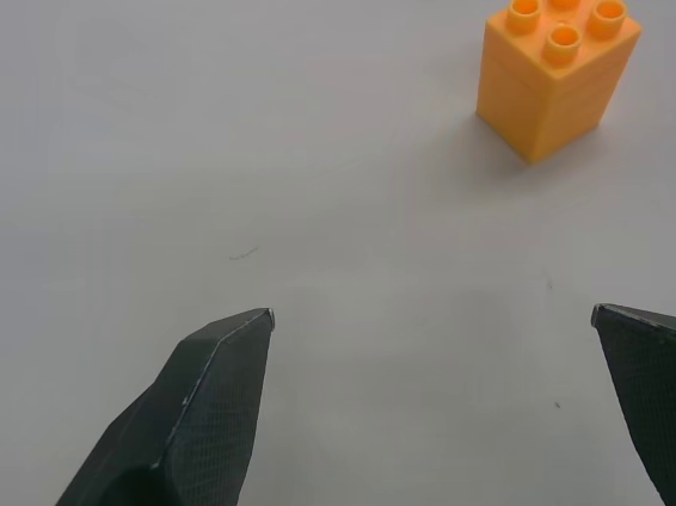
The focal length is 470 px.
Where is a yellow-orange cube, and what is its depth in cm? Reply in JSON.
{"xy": [557, 75], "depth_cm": 12.5}
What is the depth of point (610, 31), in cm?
12.4
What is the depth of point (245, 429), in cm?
8.0
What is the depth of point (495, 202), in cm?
14.7
